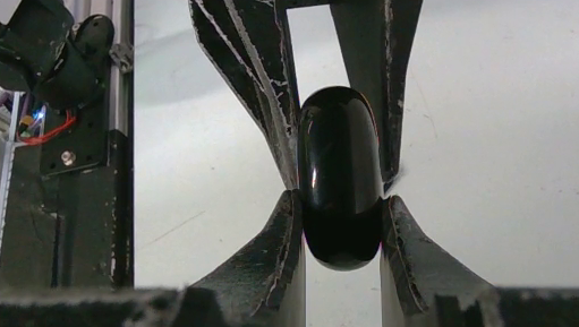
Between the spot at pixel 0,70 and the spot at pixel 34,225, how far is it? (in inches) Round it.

approx 6 in

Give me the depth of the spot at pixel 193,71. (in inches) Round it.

That's 22 in.

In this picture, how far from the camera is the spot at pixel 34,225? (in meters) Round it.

Roughly 0.52 m.

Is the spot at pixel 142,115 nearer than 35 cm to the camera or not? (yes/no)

No

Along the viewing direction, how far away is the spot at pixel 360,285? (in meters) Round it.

Somewhere near 0.08 m.

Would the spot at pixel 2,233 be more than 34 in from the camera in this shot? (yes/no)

No

